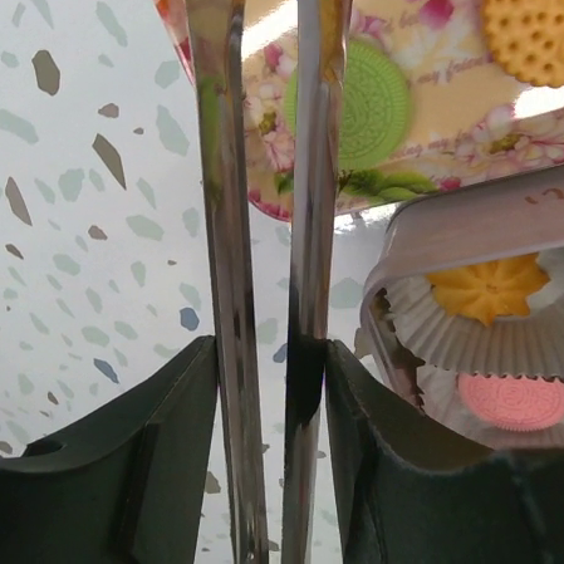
Q1. Should the robot shift its gripper right or left to make more space between the gripper and the pink cookie at (519, 406)?
A1. left

Q2. where is the pink cookie at (519, 406) relative to the floral tray at (482, 124) in camera left/right, up/down, forward/back terms? Answer in centimetres. Use signs: + is left and up and forward.
A2. -3.1, -10.7, +4.0

Q3. Does pushing the gripper 1cm ahead make its fingertips overshoot the flower-shaped orange cookie at (488, 290)? Write 1 for yes and 0 for no.
A3. 0

